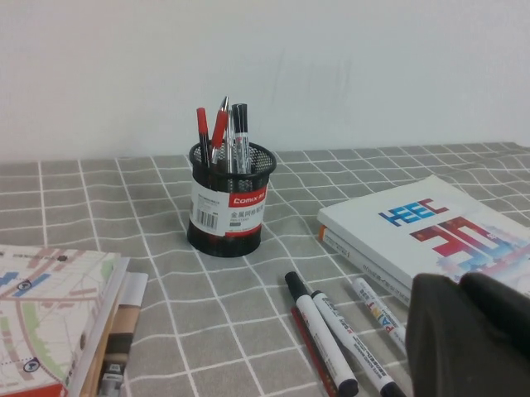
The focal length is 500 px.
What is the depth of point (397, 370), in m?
0.424
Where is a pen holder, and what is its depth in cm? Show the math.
Pixel: (227, 208)
Edges: (191, 199), (264, 200)
Size in the image = √((264 - 191)² + (200 - 199)²) = 73 px
Actual size ≈ 7.6 cm
Depth = focal length · actual size / size in the image = 500 · 7.6 / 73 = 52.1 cm
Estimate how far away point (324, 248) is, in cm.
57.3
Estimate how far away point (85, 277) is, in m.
0.426
